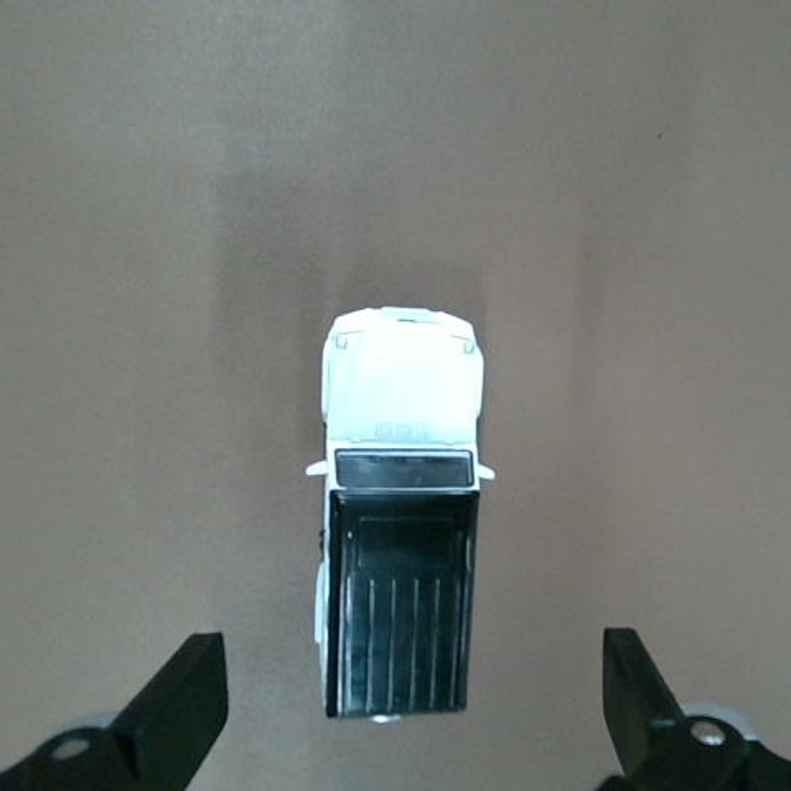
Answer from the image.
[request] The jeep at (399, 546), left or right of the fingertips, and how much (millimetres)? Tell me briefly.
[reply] The left/right displacement of the jeep at (399, 546) relative to the tool tip is 7mm left.
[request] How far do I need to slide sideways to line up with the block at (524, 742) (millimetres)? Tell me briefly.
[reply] The camera can't see the block from here.
